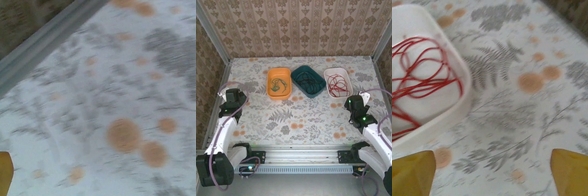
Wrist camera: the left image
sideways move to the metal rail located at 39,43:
106 mm left
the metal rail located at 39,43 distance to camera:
301 mm
